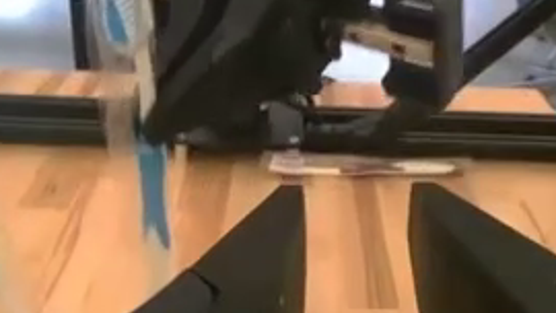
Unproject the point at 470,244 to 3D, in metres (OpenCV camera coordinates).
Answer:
(0.024, 0.011, 0.082)

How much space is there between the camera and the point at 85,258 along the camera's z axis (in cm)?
52.1

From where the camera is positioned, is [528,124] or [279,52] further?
[528,124]

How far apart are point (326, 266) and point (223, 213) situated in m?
0.108

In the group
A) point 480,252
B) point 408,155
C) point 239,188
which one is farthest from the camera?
point 408,155

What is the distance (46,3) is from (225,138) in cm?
337.6

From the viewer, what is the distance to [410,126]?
0.674 metres

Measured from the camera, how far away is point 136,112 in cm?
25.5

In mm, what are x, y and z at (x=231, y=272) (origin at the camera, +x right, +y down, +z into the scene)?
(-5, 13, 75)

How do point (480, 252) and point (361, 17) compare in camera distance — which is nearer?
point (480, 252)

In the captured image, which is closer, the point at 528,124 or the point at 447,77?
the point at 447,77

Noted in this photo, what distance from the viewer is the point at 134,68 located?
25.0cm

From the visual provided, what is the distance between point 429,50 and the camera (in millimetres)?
257

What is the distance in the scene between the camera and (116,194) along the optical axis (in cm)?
59.9

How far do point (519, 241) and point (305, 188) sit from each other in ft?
1.750

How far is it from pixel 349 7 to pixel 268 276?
0.211m

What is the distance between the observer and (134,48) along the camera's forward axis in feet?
0.808

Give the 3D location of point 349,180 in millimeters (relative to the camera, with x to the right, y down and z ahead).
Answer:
(67, 21, 630)

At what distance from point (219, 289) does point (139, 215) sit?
514 millimetres

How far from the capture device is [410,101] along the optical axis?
0.278 metres

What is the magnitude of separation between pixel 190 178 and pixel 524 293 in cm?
56.7

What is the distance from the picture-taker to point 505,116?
71.6 centimetres

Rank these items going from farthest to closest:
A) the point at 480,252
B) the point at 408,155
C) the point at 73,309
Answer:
1. the point at 408,155
2. the point at 73,309
3. the point at 480,252
